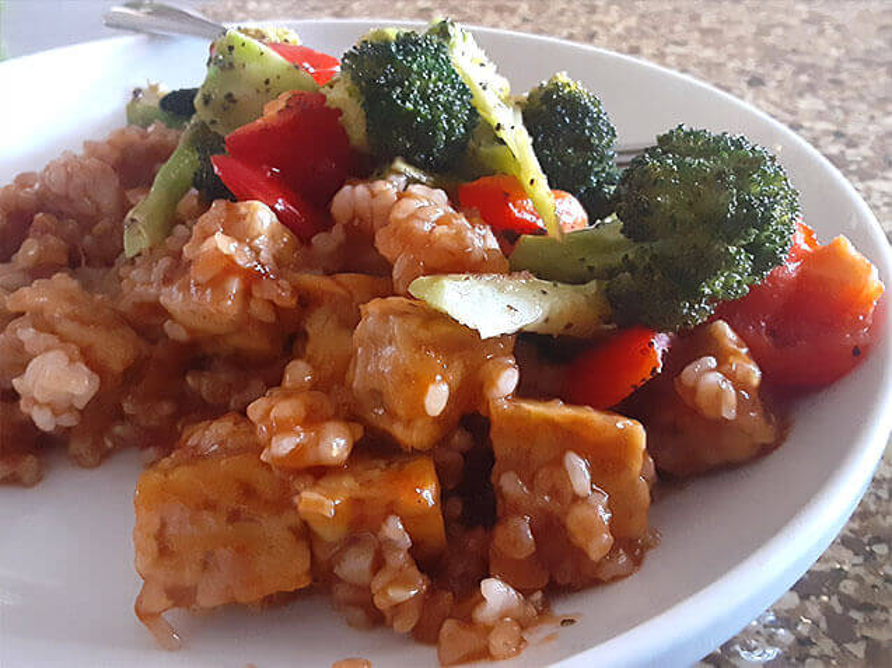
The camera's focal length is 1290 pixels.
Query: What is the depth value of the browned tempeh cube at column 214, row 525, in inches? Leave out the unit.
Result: 7.7
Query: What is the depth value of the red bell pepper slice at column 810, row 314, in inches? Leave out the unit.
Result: 8.5
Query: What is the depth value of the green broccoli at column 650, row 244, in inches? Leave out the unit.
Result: 8.4
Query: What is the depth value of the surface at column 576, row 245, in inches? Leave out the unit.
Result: 8.8
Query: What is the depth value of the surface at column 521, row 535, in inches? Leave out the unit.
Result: 7.7
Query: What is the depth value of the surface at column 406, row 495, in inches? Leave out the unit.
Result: 7.6
